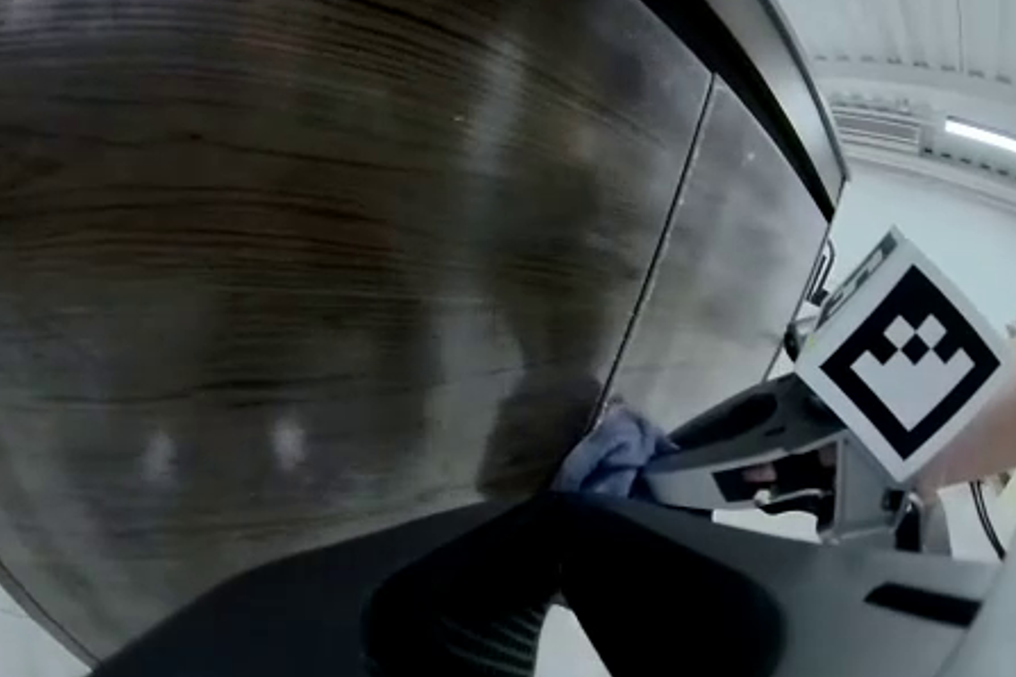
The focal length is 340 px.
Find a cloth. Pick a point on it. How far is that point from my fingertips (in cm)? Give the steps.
Where the fingertips would meet: pixel (571, 488), depth ~ 11.0 cm
Cloth: pixel (612, 448), depth ~ 20.6 cm
Forward = object depth - fingertip depth = 20.6 - 11.0 = 9.6 cm
Right of the fingertips ~ 3.2 cm
Down from the fingertips ~ 2.0 cm
Distance = sqrt(forward**2 + right**2 + down**2) = sqrt(9.6**2 + 3.2**2 + 2.0**2) = 10.3 cm
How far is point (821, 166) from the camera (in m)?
0.300
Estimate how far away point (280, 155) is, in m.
0.082
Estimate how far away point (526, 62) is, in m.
0.111
